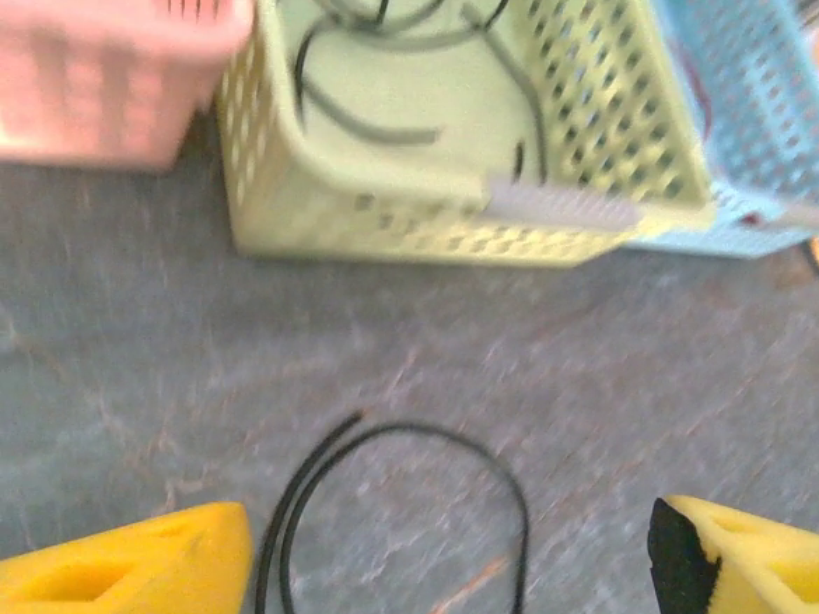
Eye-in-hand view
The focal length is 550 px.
Right now, the green basket at [394, 217] is 4.9 inches from the gripper tips.
